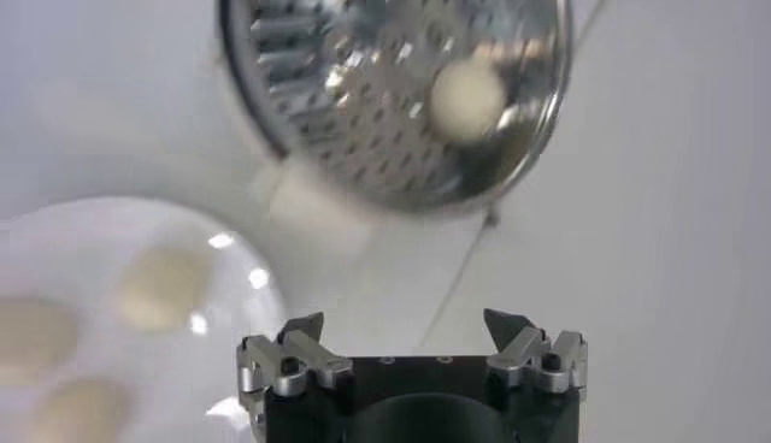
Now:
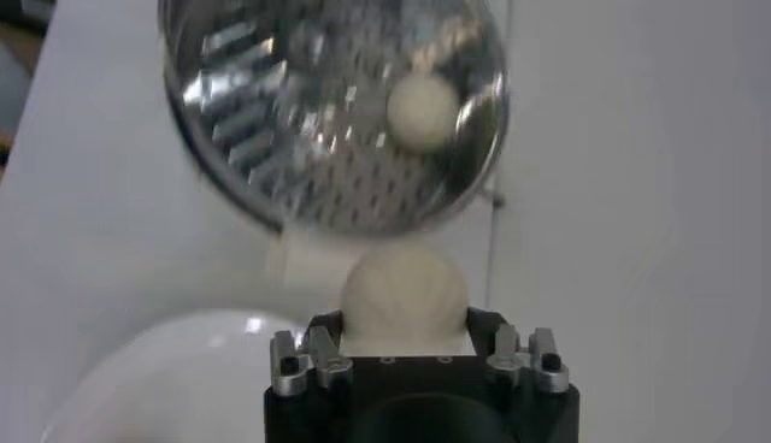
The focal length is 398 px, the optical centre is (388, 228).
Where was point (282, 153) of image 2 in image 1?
[314, 79]
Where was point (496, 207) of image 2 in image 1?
[488, 223]
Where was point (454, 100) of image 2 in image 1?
[501, 103]
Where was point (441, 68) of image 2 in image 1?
[500, 68]
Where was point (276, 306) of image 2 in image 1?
[245, 230]
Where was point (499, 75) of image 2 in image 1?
[554, 96]
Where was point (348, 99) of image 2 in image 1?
[401, 54]
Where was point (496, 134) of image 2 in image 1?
[529, 153]
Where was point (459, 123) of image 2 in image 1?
[497, 127]
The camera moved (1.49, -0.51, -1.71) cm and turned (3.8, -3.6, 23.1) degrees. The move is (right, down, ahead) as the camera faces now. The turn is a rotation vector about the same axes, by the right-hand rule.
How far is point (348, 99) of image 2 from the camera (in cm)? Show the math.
In image 1: (401, 54)
Lens distortion: small
Without the rotation = (401, 54) rotated by (-3.8, 3.6, -23.1) degrees = (362, 88)
Shift in x = 362 - 348 = 14 px
Pixels from centre = 362 - 388 = -26 px
Depth = (focal length × move right - pixels from centre × move ahead) / shift = (398 × 1.49 - (-26) × (-1.71)) / 14 = (593.02 - 44.46) / 14 = 548.56 / 14 = 39.2 cm
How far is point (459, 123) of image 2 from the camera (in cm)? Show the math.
In image 1: (497, 127)
Lens distortion: small
Without the rotation = (497, 127) rotated by (-3.8, 3.6, -23.1) degrees = (478, 113)
Shift in x = 478 - 459 = 19 px
Pixels from centre = 478 - 388 = 90 px
Depth = (focal length × move right - pixels from centre × move ahead) / shift = (398 × 1.49 - 90 × (-1.71)) / 19 = (593.02 - (-153.9)) / 19 = 746.92 / 19 = 39.3 cm
